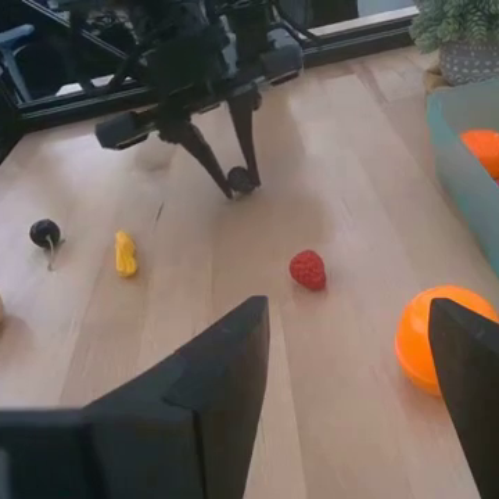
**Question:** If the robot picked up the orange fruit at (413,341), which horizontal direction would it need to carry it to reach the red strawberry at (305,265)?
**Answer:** left

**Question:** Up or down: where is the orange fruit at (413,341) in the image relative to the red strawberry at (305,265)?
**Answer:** down

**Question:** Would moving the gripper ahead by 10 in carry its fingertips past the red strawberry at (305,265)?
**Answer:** Yep

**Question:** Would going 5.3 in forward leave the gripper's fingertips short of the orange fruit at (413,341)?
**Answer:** Nope

